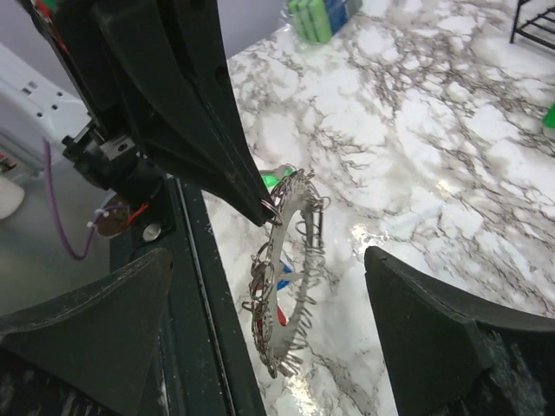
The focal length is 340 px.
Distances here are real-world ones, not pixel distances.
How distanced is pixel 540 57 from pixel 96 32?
0.50m

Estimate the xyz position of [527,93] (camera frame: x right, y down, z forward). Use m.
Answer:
(0.292, -0.137, 0.396)

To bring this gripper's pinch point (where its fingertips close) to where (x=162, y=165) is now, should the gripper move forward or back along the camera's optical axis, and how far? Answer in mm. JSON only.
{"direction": "forward", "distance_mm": 48}

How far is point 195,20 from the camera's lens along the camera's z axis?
13.1cm

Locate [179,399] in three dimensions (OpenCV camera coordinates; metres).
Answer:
(-0.105, 0.198, 0.351)

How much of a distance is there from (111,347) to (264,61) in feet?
2.06

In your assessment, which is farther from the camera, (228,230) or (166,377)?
(228,230)

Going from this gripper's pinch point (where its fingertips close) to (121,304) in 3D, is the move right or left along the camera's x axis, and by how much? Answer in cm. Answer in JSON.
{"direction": "left", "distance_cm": 4.1}

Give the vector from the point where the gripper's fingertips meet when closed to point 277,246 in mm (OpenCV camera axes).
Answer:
(5, 2, 50)

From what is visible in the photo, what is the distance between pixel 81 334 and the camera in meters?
0.08

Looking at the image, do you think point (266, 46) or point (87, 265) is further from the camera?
point (266, 46)

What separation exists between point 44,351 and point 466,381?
3.36 inches

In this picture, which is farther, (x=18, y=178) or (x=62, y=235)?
(x=18, y=178)

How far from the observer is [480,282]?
30.8 centimetres

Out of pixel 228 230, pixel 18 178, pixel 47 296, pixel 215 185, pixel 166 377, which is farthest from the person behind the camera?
pixel 18 178

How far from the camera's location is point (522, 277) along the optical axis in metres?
0.30

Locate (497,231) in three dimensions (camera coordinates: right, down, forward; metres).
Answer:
(0.210, 0.021, 0.326)

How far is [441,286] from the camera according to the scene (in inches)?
3.74

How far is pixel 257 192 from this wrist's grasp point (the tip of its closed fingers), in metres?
0.04

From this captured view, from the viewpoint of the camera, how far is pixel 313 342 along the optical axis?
334mm

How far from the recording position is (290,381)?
0.32 meters

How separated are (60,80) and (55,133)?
33.0 cm

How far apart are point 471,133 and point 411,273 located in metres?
0.36

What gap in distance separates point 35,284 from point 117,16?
0.56 m

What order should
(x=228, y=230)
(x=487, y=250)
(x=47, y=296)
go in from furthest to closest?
(x=47, y=296), (x=228, y=230), (x=487, y=250)

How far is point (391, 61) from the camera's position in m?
0.51

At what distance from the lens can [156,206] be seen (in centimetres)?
51.7
